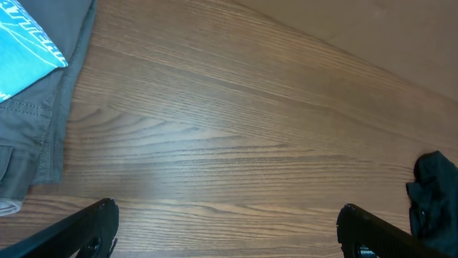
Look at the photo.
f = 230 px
Horizontally, the grey trousers near (33, 112) are offset from the gripper to the left.
The fingertips would come level with the grey trousers near (33, 112) after a forward move of 14.5 centimeters.
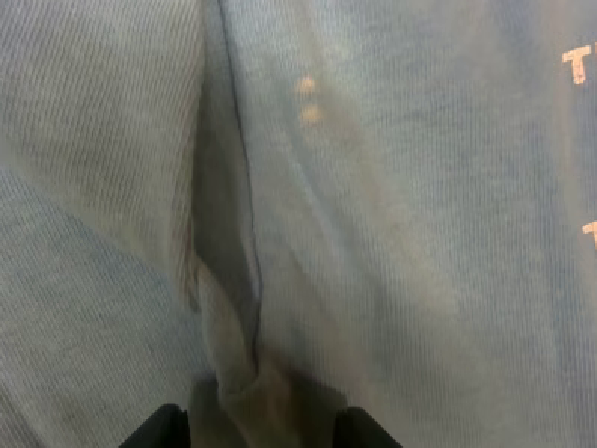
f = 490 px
The fingertips would come level with the T-shirt near (261, 204) after a forward move of 2.8 centimeters.
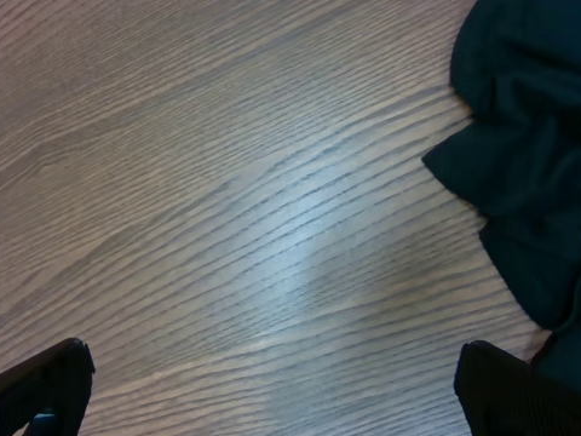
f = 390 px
The fingertips would come level with the black garment near (552, 162) after a forward move of 16.5 centimeters.
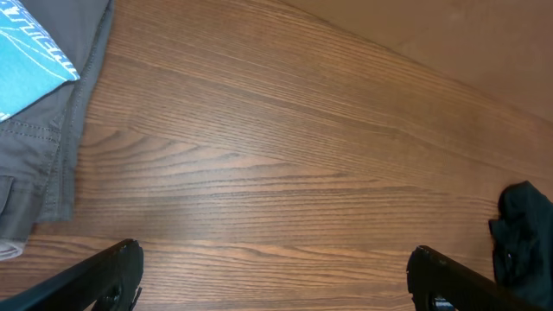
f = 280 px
The fingertips would come level with the grey trousers near (41, 133) after a forward move of 14.6 centimeters.
